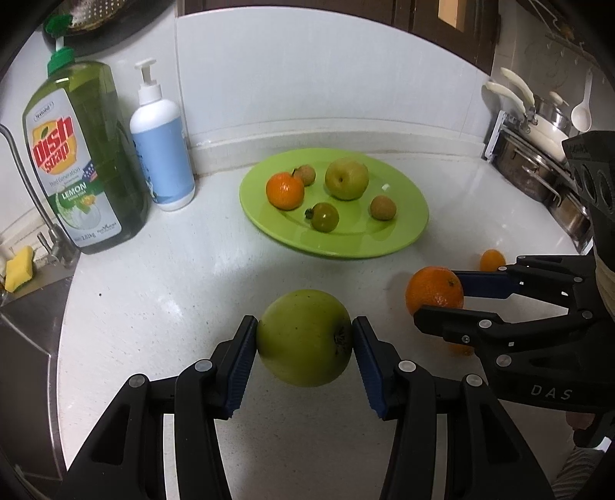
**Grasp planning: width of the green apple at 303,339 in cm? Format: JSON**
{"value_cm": 4.5}

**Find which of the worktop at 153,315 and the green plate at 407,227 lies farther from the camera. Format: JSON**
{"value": "green plate"}

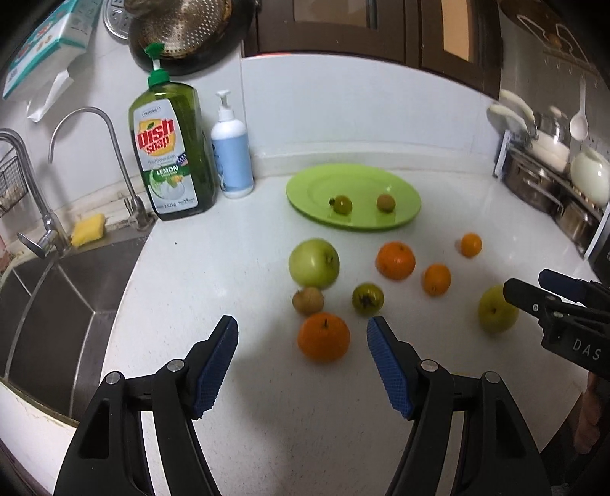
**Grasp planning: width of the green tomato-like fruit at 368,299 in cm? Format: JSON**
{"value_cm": 3.0}

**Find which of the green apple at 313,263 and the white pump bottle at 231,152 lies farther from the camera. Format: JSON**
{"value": "white pump bottle"}

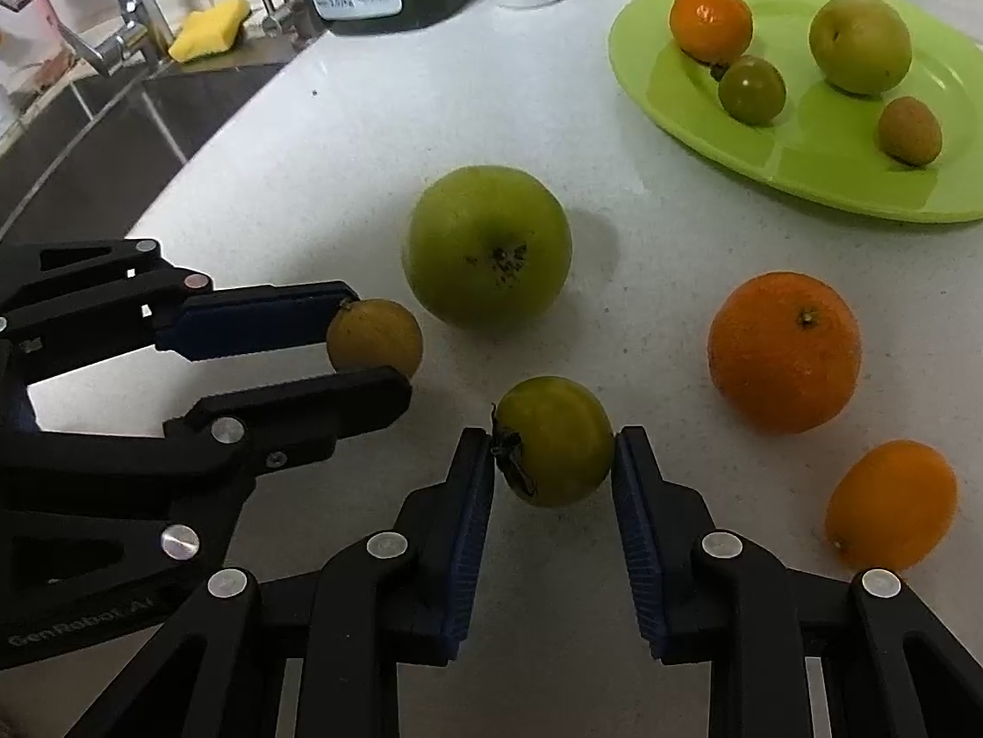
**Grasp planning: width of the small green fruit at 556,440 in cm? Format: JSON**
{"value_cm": 2.5}

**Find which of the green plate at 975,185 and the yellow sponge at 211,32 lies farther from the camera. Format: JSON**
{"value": "yellow sponge"}

